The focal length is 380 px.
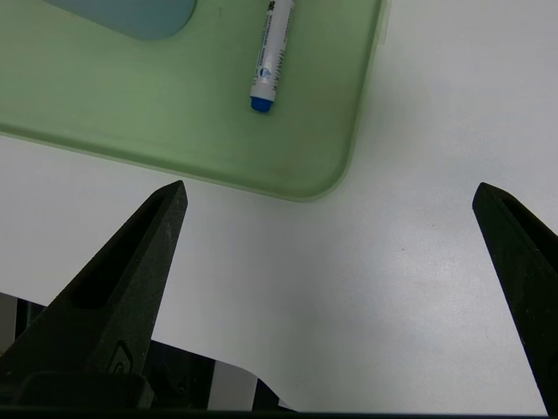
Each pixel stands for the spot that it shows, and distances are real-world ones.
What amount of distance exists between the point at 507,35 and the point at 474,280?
15.6 cm

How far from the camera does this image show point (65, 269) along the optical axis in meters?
0.325

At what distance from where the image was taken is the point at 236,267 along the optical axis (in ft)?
0.942

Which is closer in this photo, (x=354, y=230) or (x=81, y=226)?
(x=354, y=230)

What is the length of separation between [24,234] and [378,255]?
0.969ft

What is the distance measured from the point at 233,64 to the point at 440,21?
13.7cm

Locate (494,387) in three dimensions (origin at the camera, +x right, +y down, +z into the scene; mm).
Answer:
(151, 125, 254)

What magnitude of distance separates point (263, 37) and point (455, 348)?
0.247m

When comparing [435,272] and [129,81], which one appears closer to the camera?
[435,272]

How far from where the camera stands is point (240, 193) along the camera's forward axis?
277mm

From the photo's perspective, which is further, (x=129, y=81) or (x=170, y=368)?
(x=170, y=368)

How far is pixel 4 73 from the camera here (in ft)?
1.005

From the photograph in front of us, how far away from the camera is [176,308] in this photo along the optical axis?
0.305 m

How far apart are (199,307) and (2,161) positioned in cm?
20.5

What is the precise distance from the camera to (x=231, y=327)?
0.296 metres

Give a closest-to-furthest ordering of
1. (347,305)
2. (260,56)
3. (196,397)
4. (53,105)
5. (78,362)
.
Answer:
(78,362) < (260,56) < (347,305) < (53,105) < (196,397)

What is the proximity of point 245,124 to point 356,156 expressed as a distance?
8.0 centimetres

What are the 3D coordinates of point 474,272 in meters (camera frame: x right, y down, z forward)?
(0.131, 0.042, 0.246)

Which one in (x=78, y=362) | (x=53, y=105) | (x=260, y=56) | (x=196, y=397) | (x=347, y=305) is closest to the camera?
(x=78, y=362)

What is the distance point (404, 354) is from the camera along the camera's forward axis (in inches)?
10.50

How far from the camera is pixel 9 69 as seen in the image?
1.000 feet

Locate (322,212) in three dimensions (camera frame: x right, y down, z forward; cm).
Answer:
(3.1, 0.2, 26.5)

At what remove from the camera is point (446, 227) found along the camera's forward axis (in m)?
0.247
